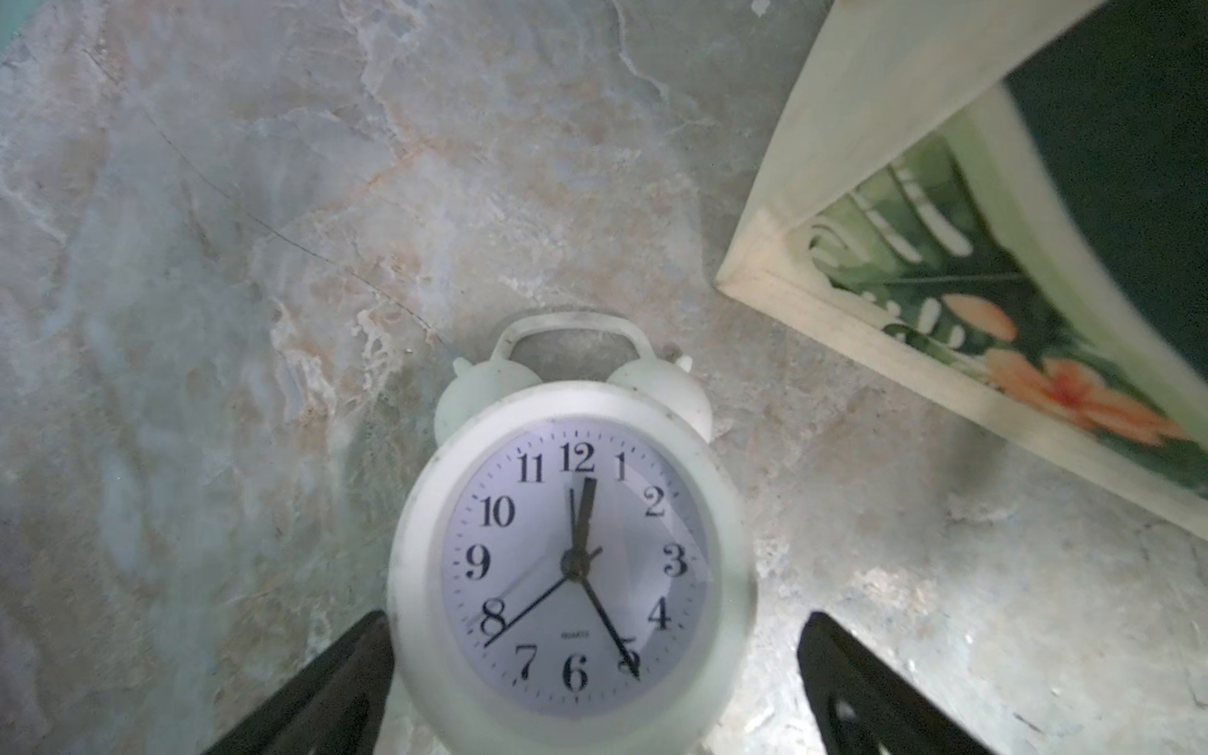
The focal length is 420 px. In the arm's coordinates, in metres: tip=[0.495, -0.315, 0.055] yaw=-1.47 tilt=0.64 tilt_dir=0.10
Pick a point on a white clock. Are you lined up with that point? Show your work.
White clock: at (574, 562)
Spot straight below the gripper: (596, 620)
Error right in the picture ~ -0.006 m
Error up in the picture ~ 0.013 m
Picture right, in the arm's axes = (cos(yaw), sin(yaw)) = (cos(-1.47), sin(-1.47)) = (0.101, -0.995)
Picture up, in the arm's axes = (-sin(yaw), cos(yaw)) = (0.995, 0.101)
Move = error right * picture right + error up * picture up = -0.006 * (0.101, -0.995) + 0.013 * (0.995, 0.101) = (0.012, 0.007) m
New position = tip + move = (0.495, -0.315) + (0.012, 0.007) = (0.507, -0.308) m
Length of the move = sqrt(0.012**2 + 0.007**2) = 0.014 m
Lined up (within 0.02 m)? 0.014 < 0.02, so yes
